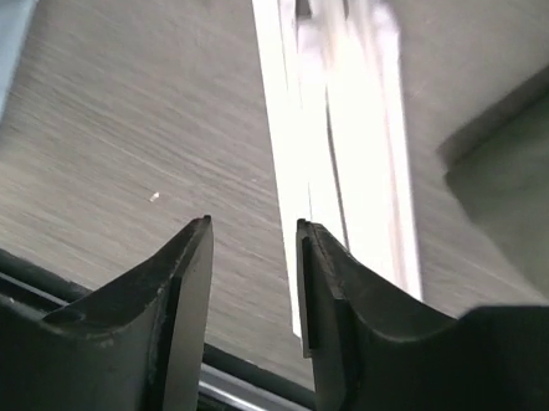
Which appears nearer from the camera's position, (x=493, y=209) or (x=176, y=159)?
(x=493, y=209)

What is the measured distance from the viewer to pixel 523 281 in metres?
0.286

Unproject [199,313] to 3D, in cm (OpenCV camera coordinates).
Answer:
(-1.7, 2.4, 11.2)

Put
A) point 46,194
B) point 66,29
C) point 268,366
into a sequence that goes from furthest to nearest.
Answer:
point 268,366
point 46,194
point 66,29

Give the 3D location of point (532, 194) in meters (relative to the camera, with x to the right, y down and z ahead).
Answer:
(0.112, -0.005, 0.212)

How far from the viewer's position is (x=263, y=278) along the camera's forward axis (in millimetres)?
305

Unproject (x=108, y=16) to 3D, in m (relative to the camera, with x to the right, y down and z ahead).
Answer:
(-0.079, -0.089, 0.222)

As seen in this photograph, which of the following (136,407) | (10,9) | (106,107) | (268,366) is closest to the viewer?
(136,407)

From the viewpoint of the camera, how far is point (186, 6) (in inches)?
8.50

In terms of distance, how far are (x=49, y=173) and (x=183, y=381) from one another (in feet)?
0.732

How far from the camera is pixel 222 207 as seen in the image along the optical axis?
0.912 ft

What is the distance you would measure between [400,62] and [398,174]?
0.186ft

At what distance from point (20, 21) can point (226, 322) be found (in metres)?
0.217

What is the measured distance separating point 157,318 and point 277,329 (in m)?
0.262

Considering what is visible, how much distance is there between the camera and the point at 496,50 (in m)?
0.213

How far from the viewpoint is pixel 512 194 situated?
0.703 ft

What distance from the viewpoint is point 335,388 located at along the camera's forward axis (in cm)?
7.7

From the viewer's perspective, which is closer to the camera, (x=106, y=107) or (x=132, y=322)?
(x=132, y=322)

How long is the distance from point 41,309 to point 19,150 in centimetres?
13.0

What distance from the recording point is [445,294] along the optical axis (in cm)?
29.7

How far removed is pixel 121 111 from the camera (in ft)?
0.820

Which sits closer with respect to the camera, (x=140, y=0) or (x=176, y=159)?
(x=140, y=0)

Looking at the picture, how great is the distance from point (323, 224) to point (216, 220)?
0.203 ft
